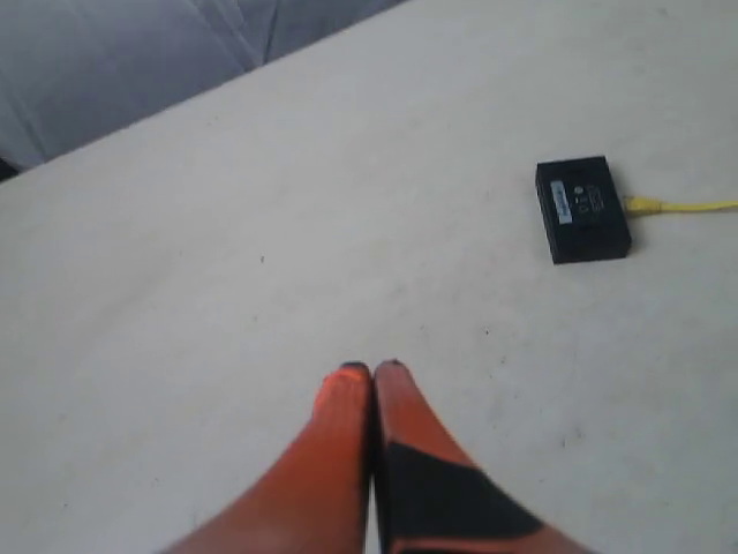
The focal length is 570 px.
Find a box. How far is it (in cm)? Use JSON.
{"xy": [582, 208], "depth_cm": 43.3}
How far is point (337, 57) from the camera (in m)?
0.617
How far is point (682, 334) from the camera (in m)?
0.391
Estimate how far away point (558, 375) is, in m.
0.389
